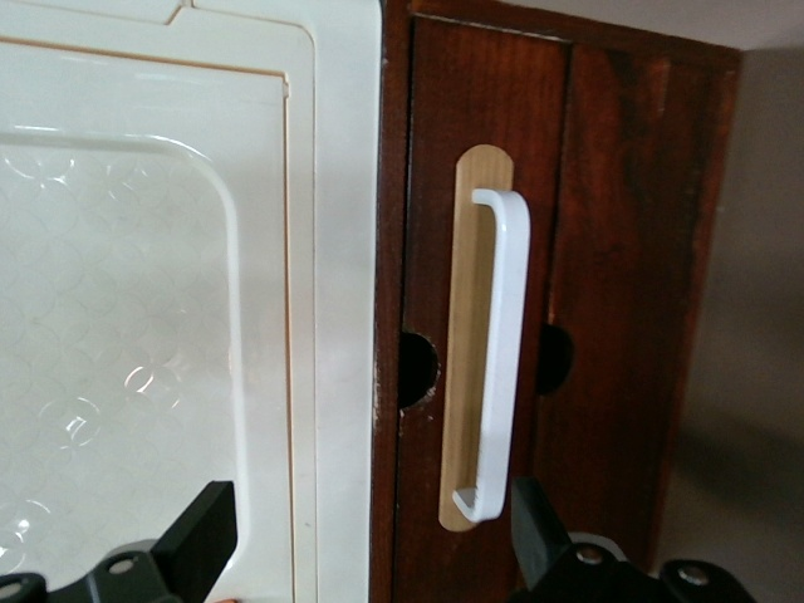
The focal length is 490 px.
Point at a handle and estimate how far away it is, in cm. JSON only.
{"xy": [481, 503], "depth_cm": 24.5}
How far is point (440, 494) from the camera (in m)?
0.270
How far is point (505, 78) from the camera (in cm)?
22.4
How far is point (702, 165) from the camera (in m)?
0.269
